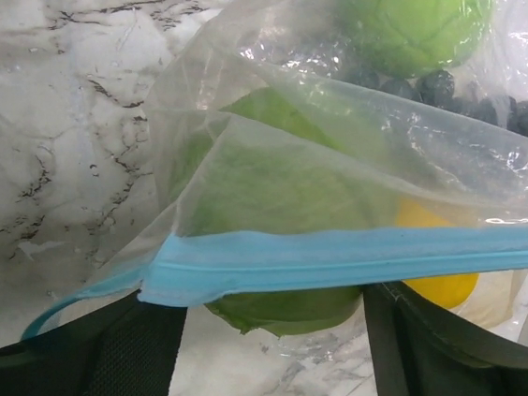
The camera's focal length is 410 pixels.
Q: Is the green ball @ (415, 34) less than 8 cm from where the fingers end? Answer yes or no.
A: no
